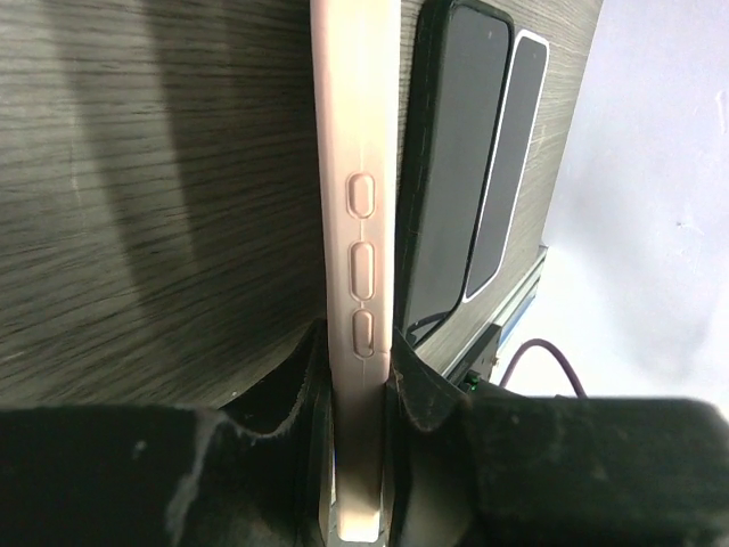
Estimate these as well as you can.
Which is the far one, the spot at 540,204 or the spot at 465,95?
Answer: spot at 540,204
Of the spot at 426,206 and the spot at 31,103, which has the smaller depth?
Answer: spot at 31,103
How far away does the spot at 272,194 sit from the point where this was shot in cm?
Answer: 11.8
